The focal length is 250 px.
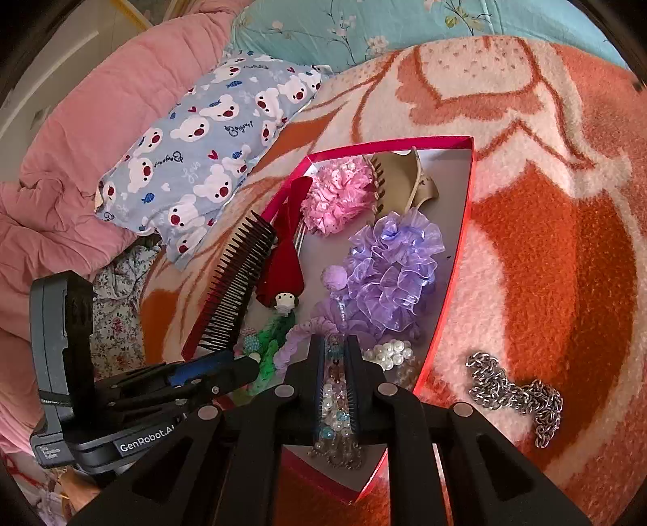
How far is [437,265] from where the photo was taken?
0.452ft

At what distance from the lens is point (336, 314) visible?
0.151 meters

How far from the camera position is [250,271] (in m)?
0.241

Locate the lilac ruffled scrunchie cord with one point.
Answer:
(299,336)

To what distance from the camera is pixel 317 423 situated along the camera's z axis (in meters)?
0.070

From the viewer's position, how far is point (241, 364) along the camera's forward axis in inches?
6.12

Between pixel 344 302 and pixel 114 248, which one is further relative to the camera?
pixel 114 248

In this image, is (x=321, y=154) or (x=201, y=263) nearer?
(x=321, y=154)

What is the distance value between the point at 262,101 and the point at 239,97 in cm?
4.9

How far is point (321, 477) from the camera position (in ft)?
0.349

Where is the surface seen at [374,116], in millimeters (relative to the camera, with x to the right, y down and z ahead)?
(70, -247, 320)

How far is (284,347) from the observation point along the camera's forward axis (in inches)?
6.35

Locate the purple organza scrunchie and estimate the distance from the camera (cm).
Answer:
(392, 271), 14.7 cm

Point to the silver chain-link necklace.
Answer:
[514,389]

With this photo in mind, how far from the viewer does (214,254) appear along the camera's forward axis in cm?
35.1

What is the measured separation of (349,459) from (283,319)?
11.6 centimetres

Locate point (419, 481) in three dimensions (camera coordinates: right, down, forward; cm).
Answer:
(2.1, 4.7, 4.1)

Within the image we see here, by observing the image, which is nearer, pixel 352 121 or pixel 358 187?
pixel 358 187

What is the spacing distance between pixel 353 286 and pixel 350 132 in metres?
0.294

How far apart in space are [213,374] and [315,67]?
65.8 centimetres
